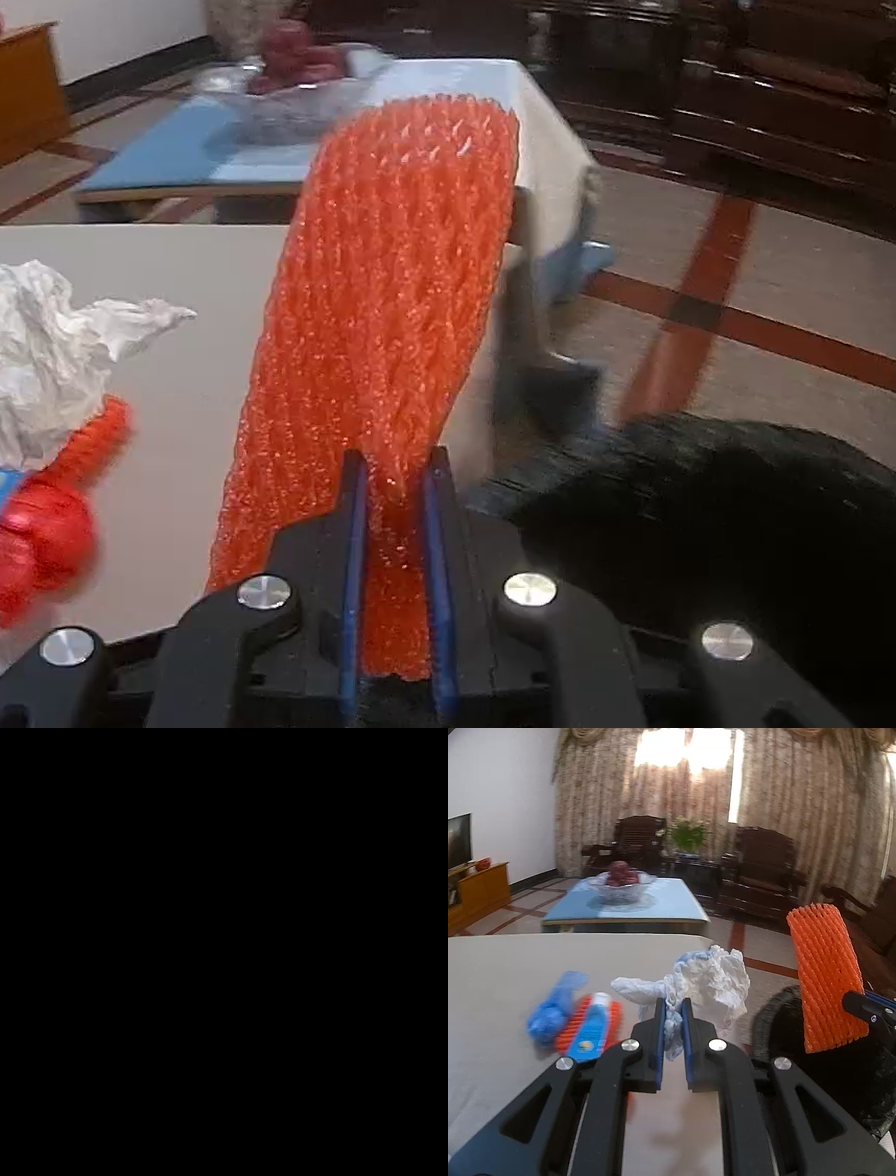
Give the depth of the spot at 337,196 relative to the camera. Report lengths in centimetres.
Approximately 14.7 centimetres

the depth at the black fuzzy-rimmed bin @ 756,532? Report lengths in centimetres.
Approximately 32.3 centimetres

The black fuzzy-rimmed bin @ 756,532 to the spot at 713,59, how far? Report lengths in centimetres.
Approximately 180.6 centimetres

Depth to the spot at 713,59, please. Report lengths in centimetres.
Approximately 167.9 centimetres

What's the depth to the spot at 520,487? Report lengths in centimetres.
Approximately 30.2 centimetres

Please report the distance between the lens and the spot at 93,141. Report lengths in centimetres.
Approximately 249.5 centimetres

